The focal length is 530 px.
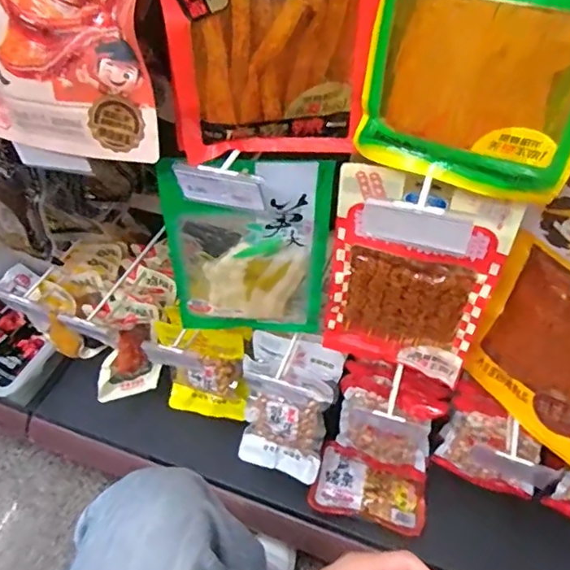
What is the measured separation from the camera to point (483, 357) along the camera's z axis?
2.127ft

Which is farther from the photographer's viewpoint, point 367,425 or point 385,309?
point 367,425

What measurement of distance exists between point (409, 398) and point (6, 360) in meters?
0.760

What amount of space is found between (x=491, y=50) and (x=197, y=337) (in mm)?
541

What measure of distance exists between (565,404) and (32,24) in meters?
0.610

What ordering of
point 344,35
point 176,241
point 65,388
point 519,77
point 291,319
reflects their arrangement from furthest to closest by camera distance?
1. point 65,388
2. point 291,319
3. point 176,241
4. point 344,35
5. point 519,77

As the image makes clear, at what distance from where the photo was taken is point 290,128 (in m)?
0.462

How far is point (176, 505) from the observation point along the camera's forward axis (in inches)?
17.36

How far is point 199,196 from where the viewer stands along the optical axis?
1.554 ft

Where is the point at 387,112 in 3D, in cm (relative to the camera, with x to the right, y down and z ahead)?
(8.3, -14.4, 43.4)

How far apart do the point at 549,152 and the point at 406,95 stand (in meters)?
0.113

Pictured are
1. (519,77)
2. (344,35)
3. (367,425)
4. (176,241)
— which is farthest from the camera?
(367,425)

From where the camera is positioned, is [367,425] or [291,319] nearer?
[291,319]

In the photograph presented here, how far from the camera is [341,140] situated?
484 mm

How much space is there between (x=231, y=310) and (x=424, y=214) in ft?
1.057

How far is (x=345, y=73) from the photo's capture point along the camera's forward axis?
0.440 meters

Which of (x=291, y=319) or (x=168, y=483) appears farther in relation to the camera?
(x=291, y=319)

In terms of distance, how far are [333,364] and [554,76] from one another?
0.471 meters

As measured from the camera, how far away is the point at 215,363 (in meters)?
0.804

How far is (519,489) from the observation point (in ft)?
2.492

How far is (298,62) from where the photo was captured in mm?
423

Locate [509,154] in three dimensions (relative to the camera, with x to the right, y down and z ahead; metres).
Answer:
(0.168, -0.101, 0.403)

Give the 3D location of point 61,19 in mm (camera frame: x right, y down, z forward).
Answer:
(-171, -204, 386)
